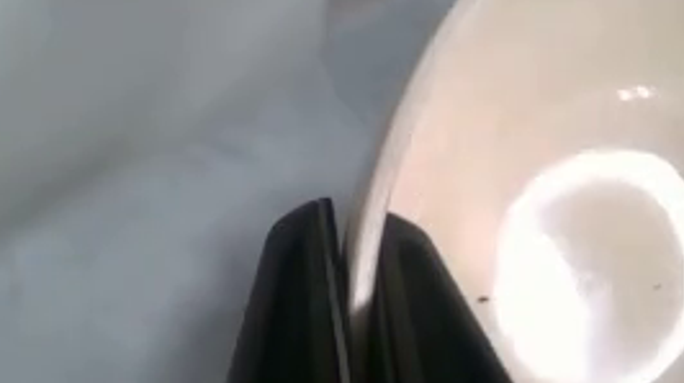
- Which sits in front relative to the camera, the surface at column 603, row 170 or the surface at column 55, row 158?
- The surface at column 603, row 170
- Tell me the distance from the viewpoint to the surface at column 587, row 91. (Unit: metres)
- 0.162 m
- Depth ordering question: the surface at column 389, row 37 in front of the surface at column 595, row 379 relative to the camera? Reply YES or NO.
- NO
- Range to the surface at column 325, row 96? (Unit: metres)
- 0.664 m
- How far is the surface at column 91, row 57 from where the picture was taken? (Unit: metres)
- 0.306 m
